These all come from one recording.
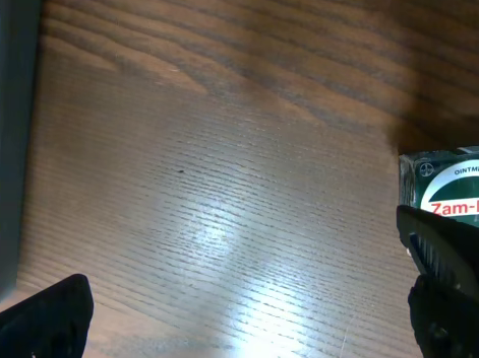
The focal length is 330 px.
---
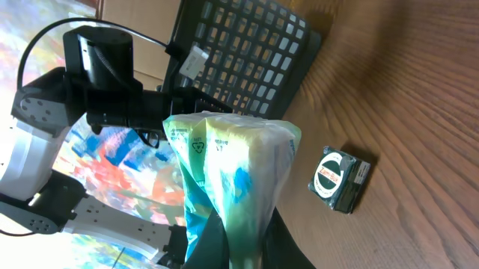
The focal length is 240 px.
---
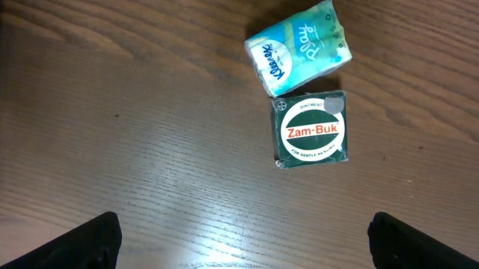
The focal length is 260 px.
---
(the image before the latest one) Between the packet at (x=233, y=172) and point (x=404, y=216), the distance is 8.2 inches.
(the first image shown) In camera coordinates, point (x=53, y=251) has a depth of 10.0 inches.
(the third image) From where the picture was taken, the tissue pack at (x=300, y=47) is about 8.0 inches away.
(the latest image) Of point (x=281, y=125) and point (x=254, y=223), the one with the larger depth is point (x=254, y=223).
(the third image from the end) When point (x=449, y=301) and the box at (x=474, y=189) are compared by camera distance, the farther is the box at (x=474, y=189).
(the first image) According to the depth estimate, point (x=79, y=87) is 8.7 inches from the camera.
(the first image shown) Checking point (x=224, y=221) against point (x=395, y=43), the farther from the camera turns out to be point (x=224, y=221).
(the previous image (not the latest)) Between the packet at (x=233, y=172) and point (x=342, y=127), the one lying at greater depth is point (x=342, y=127).
